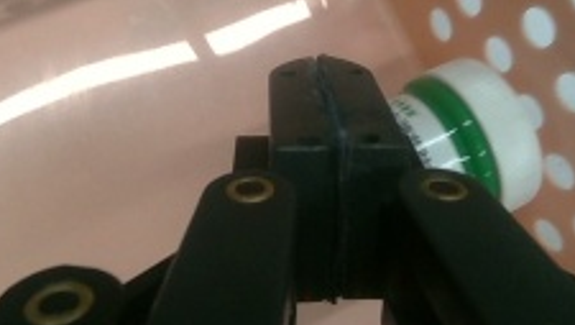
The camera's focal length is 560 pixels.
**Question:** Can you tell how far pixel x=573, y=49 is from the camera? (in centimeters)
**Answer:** 10.7 centimeters.

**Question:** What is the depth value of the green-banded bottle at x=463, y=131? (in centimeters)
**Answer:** 12.2 centimeters.

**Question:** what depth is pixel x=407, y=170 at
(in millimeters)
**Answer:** 90 millimeters.

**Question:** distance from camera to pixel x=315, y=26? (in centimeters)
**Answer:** 16.1 centimeters.

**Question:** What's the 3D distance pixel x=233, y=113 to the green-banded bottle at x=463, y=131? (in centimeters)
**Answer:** 6.3 centimeters.

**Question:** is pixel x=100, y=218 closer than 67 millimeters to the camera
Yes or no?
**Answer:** No.

